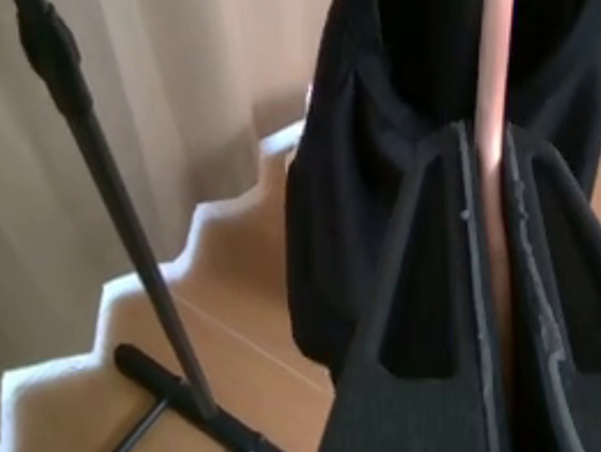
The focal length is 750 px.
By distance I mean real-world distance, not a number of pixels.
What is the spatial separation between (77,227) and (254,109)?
15.42 inches

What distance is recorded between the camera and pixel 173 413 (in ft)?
4.255

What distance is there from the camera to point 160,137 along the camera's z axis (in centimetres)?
124.1

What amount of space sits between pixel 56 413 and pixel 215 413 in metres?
0.263

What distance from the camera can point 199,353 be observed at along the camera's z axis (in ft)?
4.450

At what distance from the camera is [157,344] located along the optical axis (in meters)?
1.363

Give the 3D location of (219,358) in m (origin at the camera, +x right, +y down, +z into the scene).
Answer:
(-0.133, 0.225, 1.347)

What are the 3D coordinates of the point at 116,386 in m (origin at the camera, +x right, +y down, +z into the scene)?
(-0.298, 0.263, 1.331)

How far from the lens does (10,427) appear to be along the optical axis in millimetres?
1311

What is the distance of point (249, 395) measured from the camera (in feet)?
4.277

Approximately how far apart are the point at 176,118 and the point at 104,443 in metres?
0.528

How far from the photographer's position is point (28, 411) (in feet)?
4.340

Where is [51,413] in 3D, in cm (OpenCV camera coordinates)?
(-39.3, 30.1, 131.6)

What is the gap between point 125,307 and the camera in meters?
1.408

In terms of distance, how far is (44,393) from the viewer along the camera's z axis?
133.9 cm
